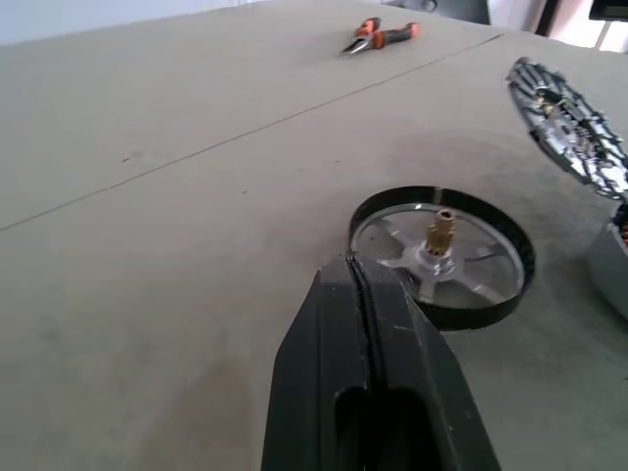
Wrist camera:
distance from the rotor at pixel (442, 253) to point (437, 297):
2.1 centimeters
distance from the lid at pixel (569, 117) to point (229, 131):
22.2 centimeters
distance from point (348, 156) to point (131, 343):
18.1 centimeters
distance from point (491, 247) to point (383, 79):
25.0 centimeters
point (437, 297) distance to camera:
17.4 centimeters
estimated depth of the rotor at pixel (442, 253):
18.0 centimeters
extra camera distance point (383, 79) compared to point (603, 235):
21.0 centimeters
